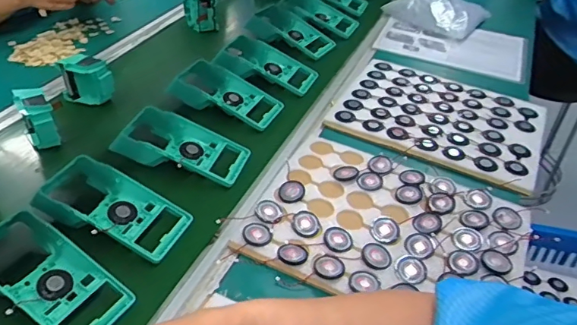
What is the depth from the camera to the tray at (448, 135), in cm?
80.0
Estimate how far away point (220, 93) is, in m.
0.78
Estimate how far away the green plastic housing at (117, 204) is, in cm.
58.7
